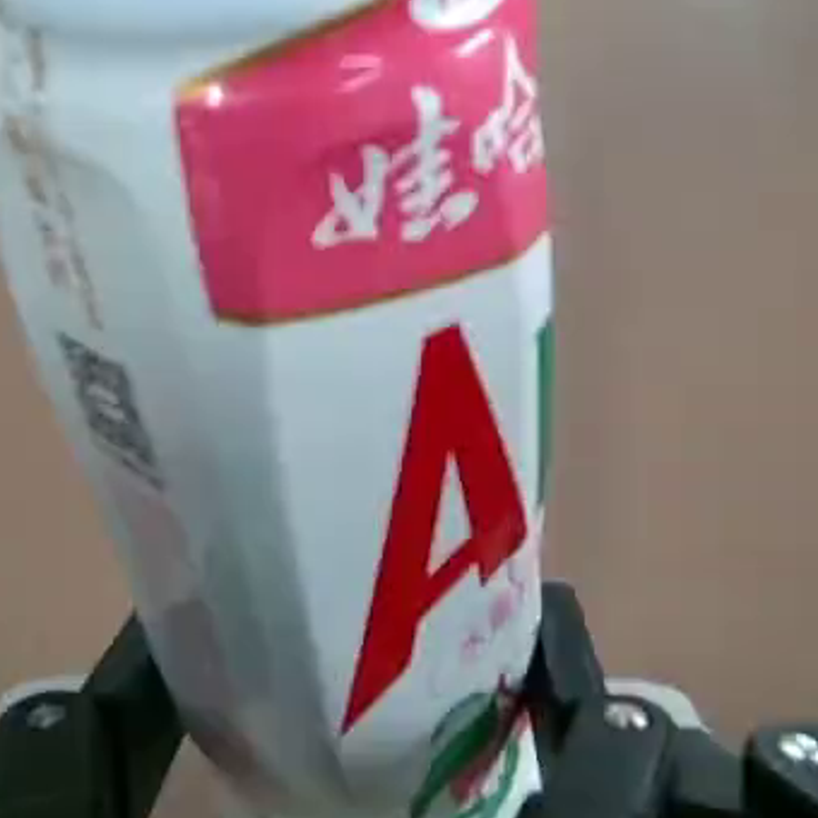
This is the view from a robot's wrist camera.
Work out how the tool tip must move in its own frame to touch the bottle near (263, 145). Reply in plain English.

1 millimeter left, 74 millimeters up and 83 millimeters back.

